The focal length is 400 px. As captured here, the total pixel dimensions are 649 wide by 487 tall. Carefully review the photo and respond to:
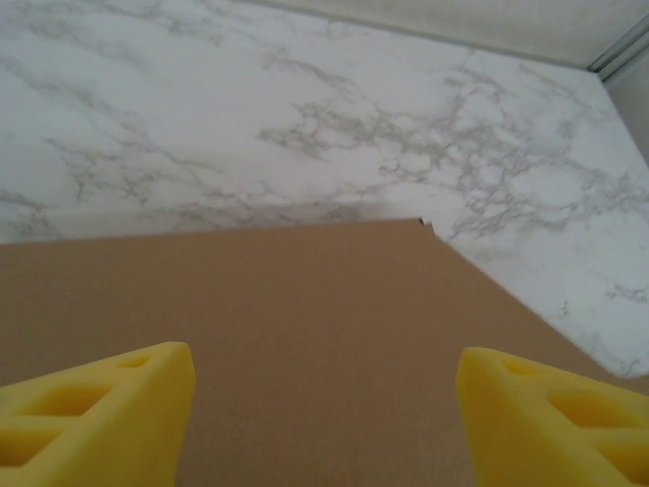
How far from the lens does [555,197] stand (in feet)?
1.480

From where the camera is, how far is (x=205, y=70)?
13.88 inches

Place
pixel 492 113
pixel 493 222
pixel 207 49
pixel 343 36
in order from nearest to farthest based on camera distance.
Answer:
1. pixel 207 49
2. pixel 493 222
3. pixel 343 36
4. pixel 492 113

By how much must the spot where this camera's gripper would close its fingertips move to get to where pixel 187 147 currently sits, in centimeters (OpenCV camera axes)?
(-10.9, -10.5, 22.0)

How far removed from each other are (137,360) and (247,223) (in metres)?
0.229

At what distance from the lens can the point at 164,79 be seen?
334 mm

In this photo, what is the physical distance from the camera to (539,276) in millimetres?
391

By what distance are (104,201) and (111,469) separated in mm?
253

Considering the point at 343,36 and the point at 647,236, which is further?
the point at 647,236

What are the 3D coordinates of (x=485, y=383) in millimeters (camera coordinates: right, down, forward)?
(33, 29, 81)

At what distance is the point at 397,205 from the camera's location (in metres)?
0.365

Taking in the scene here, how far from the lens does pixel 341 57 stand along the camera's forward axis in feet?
1.385

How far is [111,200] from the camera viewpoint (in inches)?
10.92

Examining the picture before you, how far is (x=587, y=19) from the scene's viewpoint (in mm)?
558

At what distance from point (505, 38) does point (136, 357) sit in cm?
64.2

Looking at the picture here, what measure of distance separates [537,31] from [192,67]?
494 millimetres

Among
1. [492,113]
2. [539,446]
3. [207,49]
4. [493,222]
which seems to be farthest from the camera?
[492,113]

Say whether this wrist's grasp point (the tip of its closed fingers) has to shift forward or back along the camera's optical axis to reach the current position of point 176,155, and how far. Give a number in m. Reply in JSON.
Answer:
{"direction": "forward", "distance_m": 0.214}

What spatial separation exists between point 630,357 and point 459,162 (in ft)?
0.840

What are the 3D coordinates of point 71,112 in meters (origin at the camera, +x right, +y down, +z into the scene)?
(-0.188, -0.097, 0.294)

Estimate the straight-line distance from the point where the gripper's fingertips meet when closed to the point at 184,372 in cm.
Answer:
3.3

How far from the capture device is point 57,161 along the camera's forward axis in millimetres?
275

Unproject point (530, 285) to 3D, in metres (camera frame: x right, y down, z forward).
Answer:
(0.201, 0.042, 0.382)

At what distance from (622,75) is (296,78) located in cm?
56.4

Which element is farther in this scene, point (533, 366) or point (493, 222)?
point (493, 222)

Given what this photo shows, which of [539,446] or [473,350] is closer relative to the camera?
[539,446]

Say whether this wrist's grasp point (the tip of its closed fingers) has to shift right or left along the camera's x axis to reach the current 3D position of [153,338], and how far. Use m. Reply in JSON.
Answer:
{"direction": "left", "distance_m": 0.078}
